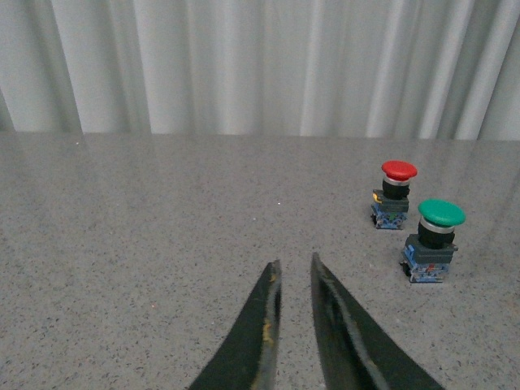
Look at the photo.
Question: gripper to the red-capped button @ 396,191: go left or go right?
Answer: For the red-capped button @ 396,191, it's right.

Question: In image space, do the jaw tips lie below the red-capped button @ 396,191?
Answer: Yes.

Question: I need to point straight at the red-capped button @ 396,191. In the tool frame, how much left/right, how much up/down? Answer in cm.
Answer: It's 14.6 cm right and 10.5 cm down in the gripper's frame.

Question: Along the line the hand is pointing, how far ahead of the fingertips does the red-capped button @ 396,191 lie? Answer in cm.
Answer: About 24.3 cm along the axis.

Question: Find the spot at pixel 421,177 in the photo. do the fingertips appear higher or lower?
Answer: In the photo, the fingertips appear lower than the spot at pixel 421,177.

